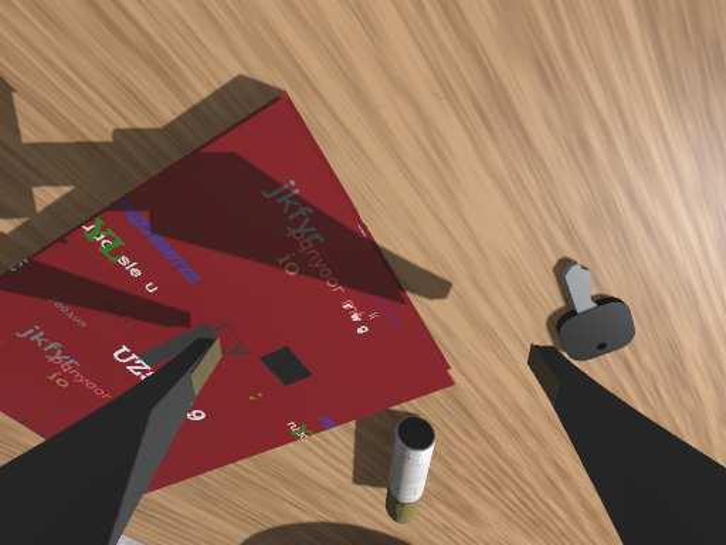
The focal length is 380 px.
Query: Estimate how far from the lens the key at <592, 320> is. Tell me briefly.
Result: Approximately 14.5 cm.
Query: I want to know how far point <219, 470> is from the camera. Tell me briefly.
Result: Close to 20.6 cm.
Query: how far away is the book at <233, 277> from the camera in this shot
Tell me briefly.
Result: 12.7 cm from the camera.
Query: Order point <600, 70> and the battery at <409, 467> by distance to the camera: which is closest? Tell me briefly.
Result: I'd say point <600, 70>.
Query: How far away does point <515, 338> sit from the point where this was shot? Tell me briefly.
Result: That's 15.5 cm.
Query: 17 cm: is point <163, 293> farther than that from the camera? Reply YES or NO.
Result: NO
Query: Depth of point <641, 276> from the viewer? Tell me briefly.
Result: Estimated at 13.8 cm.
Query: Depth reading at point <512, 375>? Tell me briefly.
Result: Estimated at 16.6 cm.
